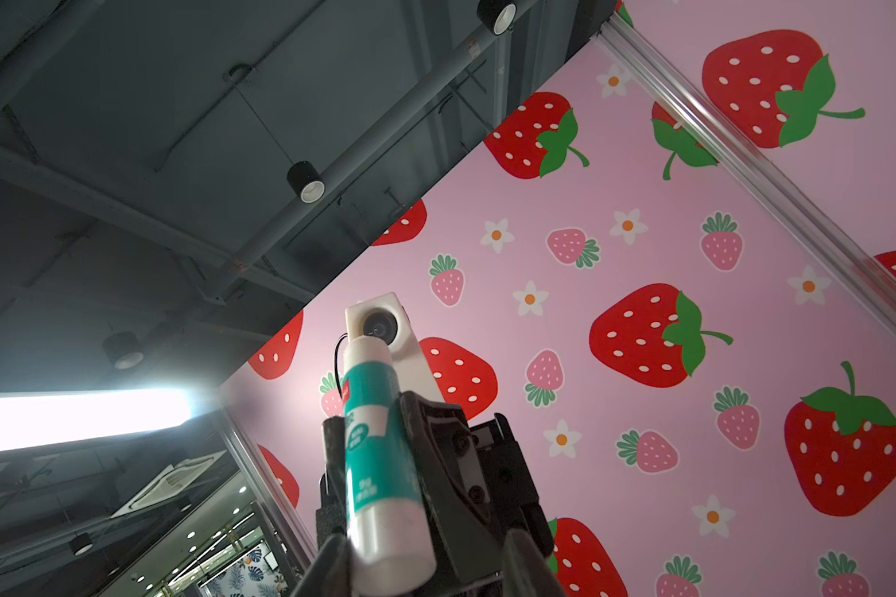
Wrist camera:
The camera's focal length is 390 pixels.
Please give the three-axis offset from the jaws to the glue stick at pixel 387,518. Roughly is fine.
left 10 millimetres, up 7 millimetres, forward 5 millimetres

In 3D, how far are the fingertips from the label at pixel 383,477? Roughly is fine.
about 21 millimetres

